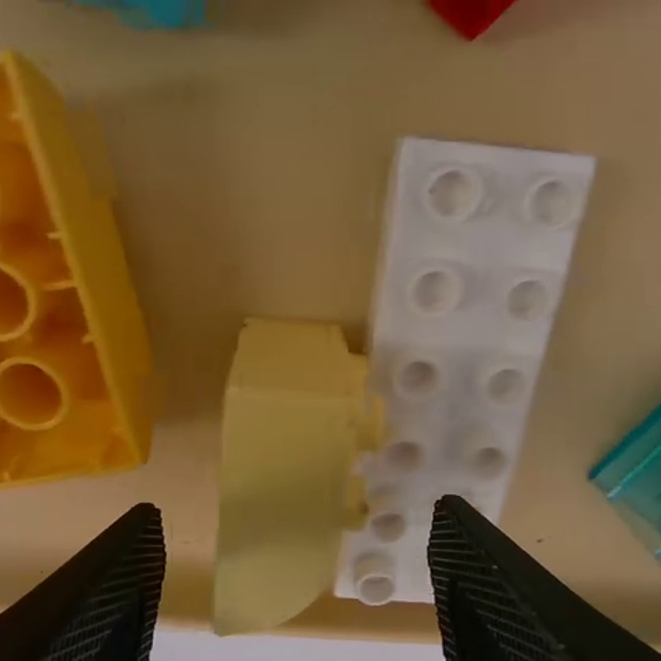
[request] What is the distance between the camera and the pale yellow block at (x=282, y=468) in inches? A rough figure will do. Leave out the unit.
[reply] 3
[request] Would the tool's pointing direction hit within 1 inch of the orange-yellow brick at (x=106, y=296)? Return a boolean.
[reply] False
[request] How much farther forward along the gripper's pointing direction is the white brick at (x=471, y=277) than the fingertips in inches? A rough figure will do. Leave out the unit.
[reply] 1
[request] Relative to the gripper, is the white brick at (x=471, y=277) on the left? Return a boolean.
[reply] False
